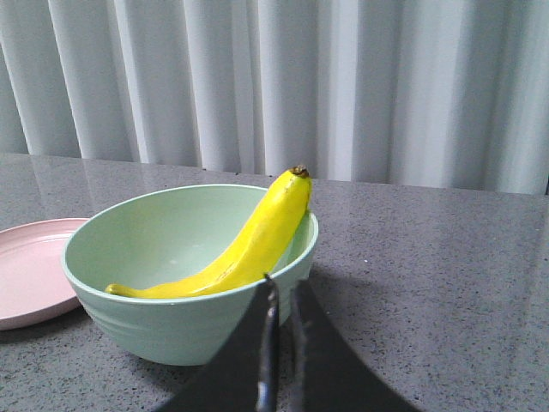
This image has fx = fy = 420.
**How far do you reckon the point at x=409, y=56 is from the point at x=433, y=348, in cm?**
44.6 centimetres

**How far from the camera would you say the point at x=409, y=56 is, in cm?**
63.2 centimetres

**Tell me the distance from the camera to the point at x=525, y=193. (in cm)**
63.5 centimetres

**Measured from the camera, is the point at x=395, y=218 farther than the point at x=409, y=250? (Y/N)**
Y

**Depth estimate for the point at x=433, y=348, please. (in cm)**
34.4 centimetres

**Tell me the distance from the camera to the point at x=66, y=371. (in cm)**
33.4 centimetres

